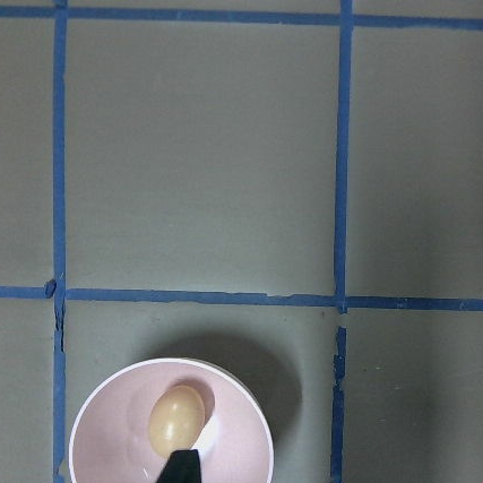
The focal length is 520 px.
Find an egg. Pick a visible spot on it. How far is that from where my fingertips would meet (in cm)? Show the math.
Where the fingertips would meet: at (356, 461), depth: about 16.0 cm
Egg: at (175, 424), depth: about 42.0 cm
Forward = object depth - fingertip depth = 42.0 - 16.0 = 26.0 cm
Right of the fingertips: about -12.6 cm
Down from the fingertips: about 6.6 cm
Straight-line distance = sqrt(forward^2 + right^2 + down^2) = sqrt(26.0^2 + (-12.6)^2 + 6.6^2) = 29.6 cm
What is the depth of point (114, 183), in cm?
44.4
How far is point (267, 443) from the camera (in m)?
0.392
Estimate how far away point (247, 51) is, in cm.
44.0
